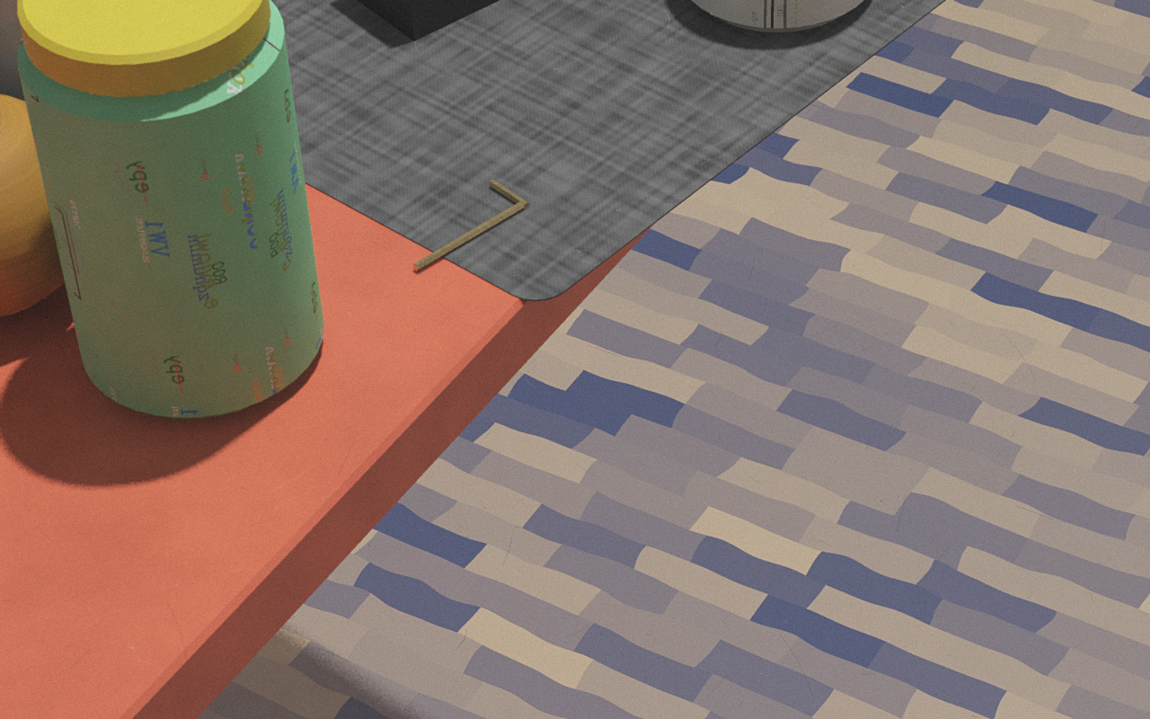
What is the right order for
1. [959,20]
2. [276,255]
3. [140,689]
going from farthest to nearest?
[959,20], [276,255], [140,689]

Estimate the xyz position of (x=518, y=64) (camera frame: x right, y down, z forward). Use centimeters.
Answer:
(-2.1, -11.1, 99.8)

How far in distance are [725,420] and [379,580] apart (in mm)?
296

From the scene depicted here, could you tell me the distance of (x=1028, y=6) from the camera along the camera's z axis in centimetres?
237.6

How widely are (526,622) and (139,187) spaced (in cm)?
108.1

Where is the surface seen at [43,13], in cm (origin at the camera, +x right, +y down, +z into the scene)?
(-15.7, -10.2, 77.9)

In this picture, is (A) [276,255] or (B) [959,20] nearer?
(A) [276,255]

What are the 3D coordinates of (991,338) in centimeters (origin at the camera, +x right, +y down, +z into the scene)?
(32.2, -1.6, 204.1)

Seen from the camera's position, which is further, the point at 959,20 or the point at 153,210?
the point at 959,20

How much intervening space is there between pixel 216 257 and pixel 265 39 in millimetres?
69

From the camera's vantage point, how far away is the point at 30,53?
0.781 metres

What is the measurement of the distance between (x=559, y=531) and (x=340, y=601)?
0.547ft

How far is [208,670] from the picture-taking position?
794 mm

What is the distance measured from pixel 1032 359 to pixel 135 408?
1269 mm

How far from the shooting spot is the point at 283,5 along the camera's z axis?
3.391 feet

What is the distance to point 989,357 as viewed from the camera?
2025 mm

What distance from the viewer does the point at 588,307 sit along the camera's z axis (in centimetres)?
208.8

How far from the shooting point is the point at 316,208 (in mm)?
938

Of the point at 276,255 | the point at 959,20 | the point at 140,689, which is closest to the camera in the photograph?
the point at 140,689

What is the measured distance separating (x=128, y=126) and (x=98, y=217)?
1.55 inches

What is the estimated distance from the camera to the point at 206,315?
0.822m

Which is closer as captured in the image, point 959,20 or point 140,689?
point 140,689

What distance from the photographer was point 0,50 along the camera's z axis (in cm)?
89.6
